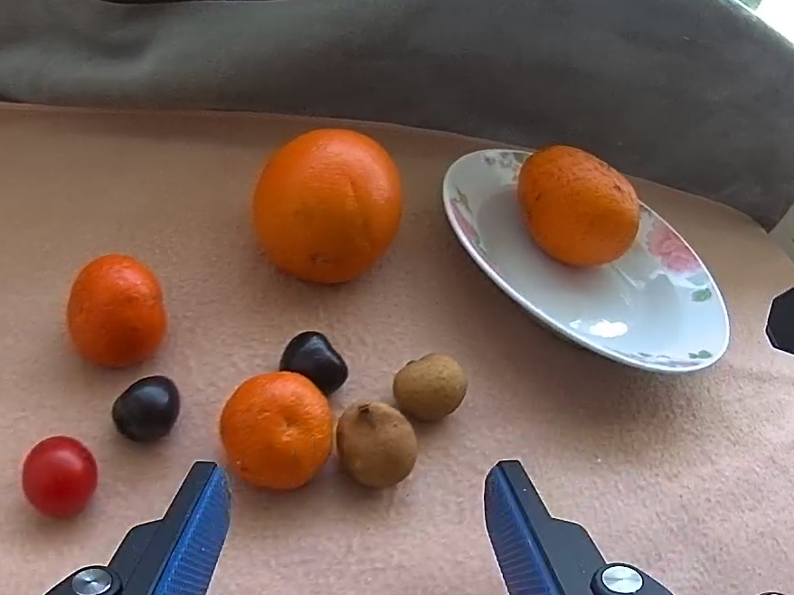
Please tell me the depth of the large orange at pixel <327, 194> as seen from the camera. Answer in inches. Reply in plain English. Close to 8 in.
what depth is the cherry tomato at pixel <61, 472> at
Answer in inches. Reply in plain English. Somewhere near 6 in.
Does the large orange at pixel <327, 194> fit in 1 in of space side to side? nope
